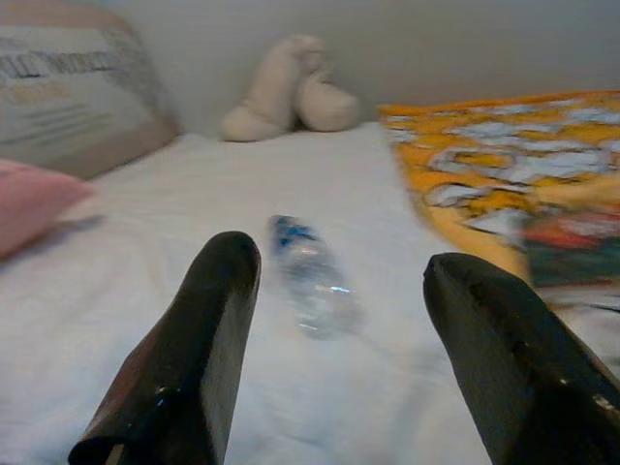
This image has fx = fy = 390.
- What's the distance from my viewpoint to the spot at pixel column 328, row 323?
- Roughly 15.2 inches from the viewpoint.
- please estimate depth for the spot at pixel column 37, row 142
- It's about 36.5 inches away.
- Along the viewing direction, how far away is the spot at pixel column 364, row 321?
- 15.1 inches or so.
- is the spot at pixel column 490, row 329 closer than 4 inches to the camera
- yep
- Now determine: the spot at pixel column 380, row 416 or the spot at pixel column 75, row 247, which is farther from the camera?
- The more distant is the spot at pixel column 75, row 247.
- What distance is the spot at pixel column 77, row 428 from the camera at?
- Depth: 13.2 inches.
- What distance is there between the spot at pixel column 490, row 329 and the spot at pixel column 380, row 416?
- Estimated: 10.8 inches.
